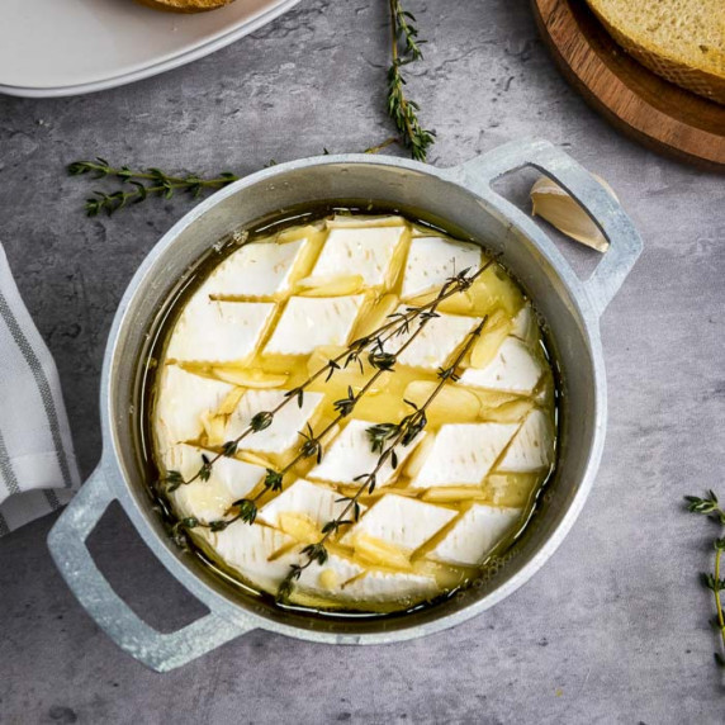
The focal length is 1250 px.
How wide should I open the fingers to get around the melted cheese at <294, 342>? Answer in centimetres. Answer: That'd be about 11.2 centimetres.
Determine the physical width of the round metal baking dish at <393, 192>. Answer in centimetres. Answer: About 13.4 centimetres, judging by the image.
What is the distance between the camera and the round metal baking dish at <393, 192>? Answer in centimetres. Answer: The round metal baking dish at <393, 192> sits about 36.7 centimetres away.
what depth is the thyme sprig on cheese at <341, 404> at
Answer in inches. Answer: Somewhere near 13.2 inches.
